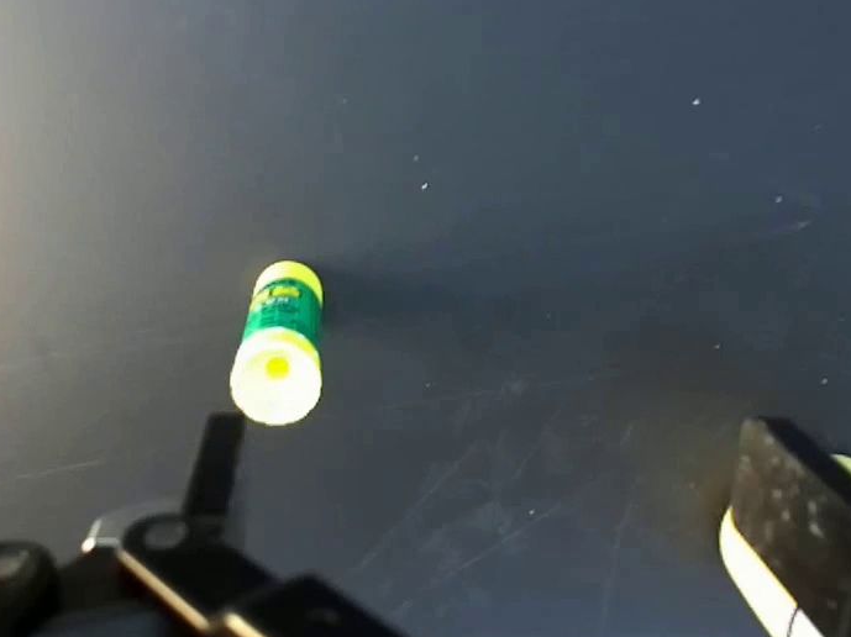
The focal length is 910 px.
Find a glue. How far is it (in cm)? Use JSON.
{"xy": [277, 375], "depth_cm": 31.6}
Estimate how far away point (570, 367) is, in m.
0.432
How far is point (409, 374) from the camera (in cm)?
43.4
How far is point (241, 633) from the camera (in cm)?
9.1
